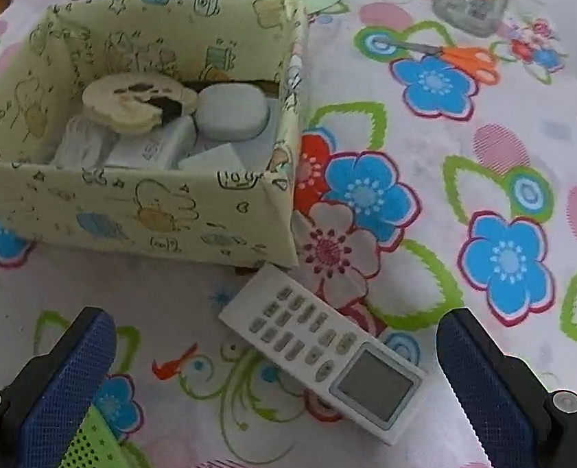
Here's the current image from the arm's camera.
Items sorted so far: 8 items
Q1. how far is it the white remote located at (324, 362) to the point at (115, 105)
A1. 207 millimeters or so.

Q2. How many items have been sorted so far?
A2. So far, 8 items have been sorted.

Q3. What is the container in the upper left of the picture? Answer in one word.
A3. Box

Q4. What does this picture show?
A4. A white remote with a small screen lies on a floral tablecloth beside an open patterned box holding several items.

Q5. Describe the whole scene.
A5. A table is covered with a white cloth printed with colourful flowers and green swirls. An open pale patterned box with several objects inside stands at the upper left, and a white handheld device with buttons lies in front of it. Two dark gripper fingers reach in from the lower left and lower right.

